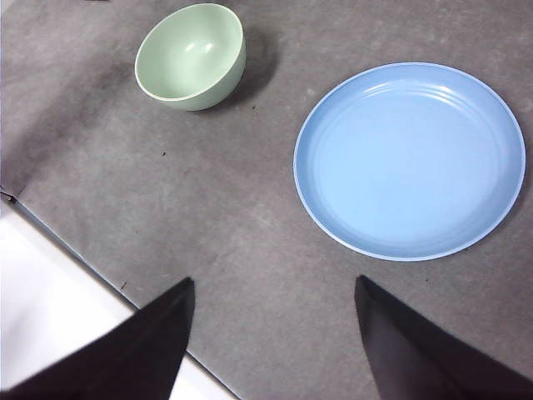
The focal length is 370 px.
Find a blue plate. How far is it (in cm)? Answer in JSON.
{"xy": [410, 153], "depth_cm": 36.7}
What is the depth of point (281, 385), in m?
0.329
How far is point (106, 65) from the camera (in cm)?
54.7
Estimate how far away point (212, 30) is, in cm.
47.1
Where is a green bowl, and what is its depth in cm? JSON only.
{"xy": [191, 57], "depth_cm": 49.1}
